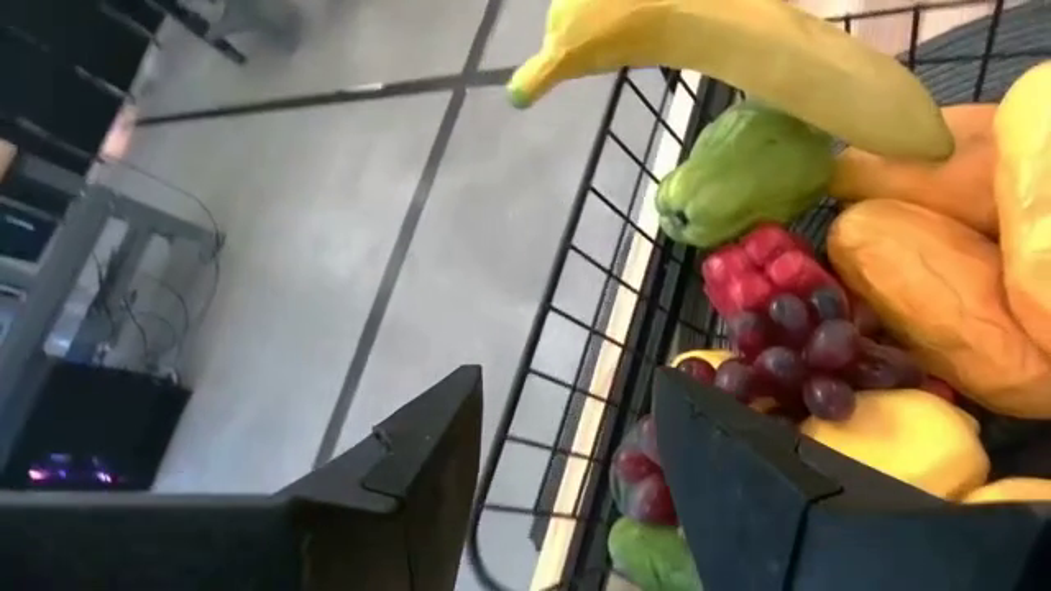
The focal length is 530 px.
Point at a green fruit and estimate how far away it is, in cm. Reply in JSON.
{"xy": [748, 164], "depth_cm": 24.9}
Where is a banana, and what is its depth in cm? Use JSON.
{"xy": [741, 59], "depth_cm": 22.6}
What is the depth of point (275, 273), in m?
2.208
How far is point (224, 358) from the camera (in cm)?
220.4
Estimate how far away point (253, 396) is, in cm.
201.7
